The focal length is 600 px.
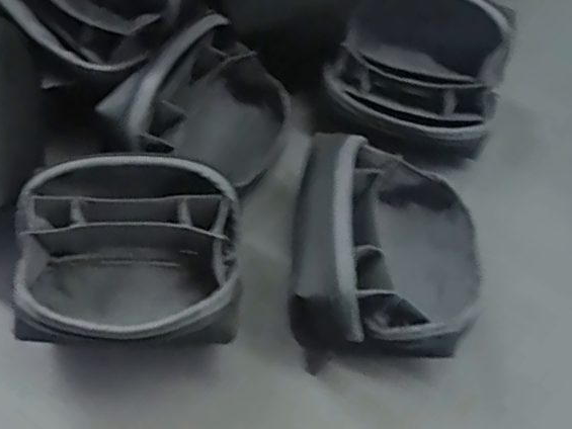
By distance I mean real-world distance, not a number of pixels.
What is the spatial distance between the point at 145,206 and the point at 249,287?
0.110 m

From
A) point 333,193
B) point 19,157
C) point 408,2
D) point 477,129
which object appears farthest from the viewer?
point 408,2

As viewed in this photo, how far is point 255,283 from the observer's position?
19.71 inches

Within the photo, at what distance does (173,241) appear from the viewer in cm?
48.1

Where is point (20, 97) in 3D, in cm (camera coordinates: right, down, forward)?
(-22.3, -9.8, 49.5)

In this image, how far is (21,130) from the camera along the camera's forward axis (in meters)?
0.501

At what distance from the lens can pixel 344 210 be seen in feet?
1.438

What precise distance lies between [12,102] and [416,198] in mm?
362

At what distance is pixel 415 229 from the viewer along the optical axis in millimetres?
549

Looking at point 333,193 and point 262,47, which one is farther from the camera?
point 262,47

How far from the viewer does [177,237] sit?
481 millimetres

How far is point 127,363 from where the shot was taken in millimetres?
468

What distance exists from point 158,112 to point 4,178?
13.8cm

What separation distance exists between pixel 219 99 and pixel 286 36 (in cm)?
9.3

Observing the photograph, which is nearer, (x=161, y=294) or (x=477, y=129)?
(x=161, y=294)

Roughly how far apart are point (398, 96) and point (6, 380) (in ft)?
1.544

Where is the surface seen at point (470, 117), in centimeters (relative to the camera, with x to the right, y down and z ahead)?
(17.4, -9.2, 57.6)

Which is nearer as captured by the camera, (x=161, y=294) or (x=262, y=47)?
(x=161, y=294)

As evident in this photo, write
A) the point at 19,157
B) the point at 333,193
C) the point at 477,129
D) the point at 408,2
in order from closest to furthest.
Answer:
1. the point at 333,193
2. the point at 19,157
3. the point at 477,129
4. the point at 408,2

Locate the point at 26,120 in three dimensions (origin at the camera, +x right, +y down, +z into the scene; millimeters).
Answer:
(-223, -81, 507)

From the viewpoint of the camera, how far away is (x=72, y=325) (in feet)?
1.324

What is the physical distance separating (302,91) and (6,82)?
300 millimetres

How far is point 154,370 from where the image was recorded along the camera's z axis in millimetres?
477
